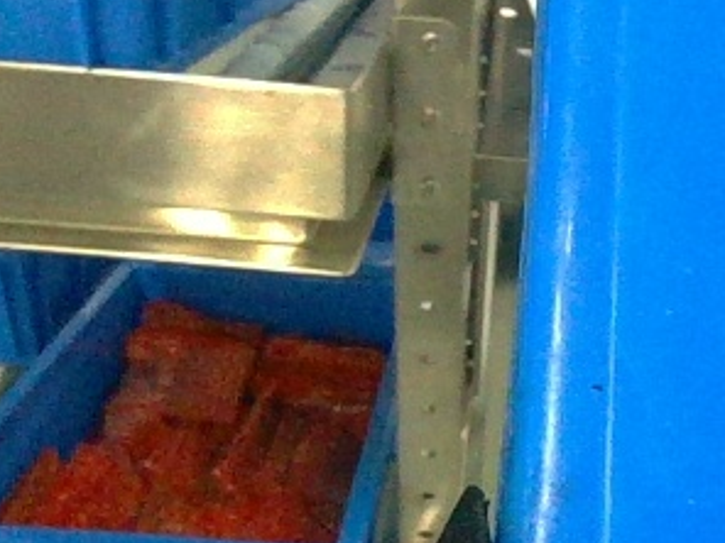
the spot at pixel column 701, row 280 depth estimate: 7.6 centimetres.
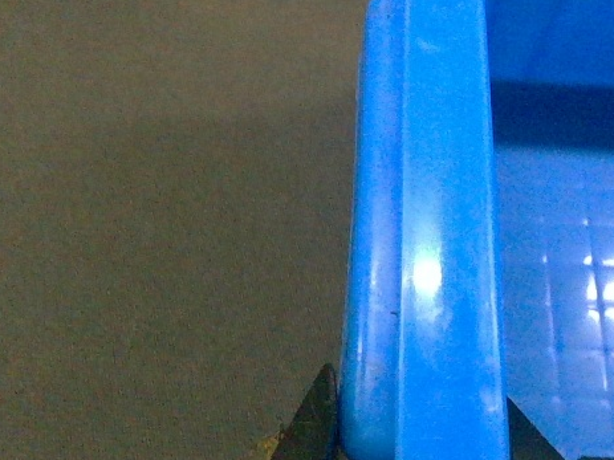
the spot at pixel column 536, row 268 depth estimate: 24.5 centimetres.
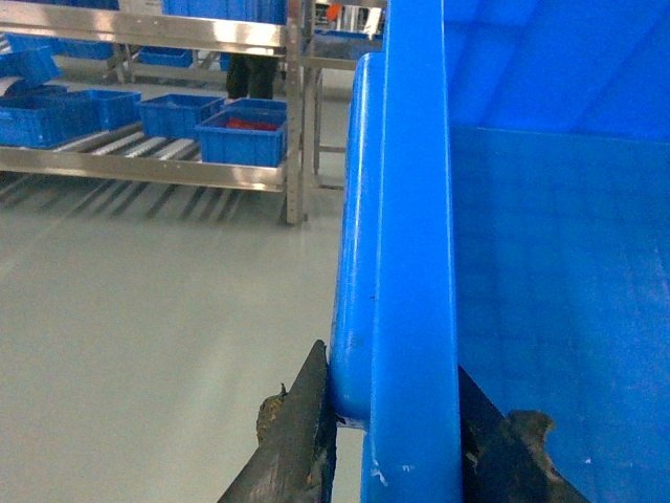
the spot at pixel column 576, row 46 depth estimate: 22.2 centimetres.
